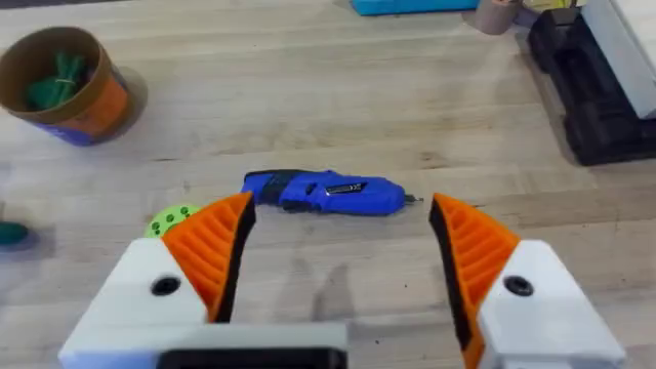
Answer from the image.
What's the distance from my viewpoint to the screwdriver? Roughly is fine.
451 millimetres

I'd like the distance from the camera to point (358, 153). Roughly is fine.
526 millimetres

distance camera point (286, 286)
Roughly is fine.
459 millimetres

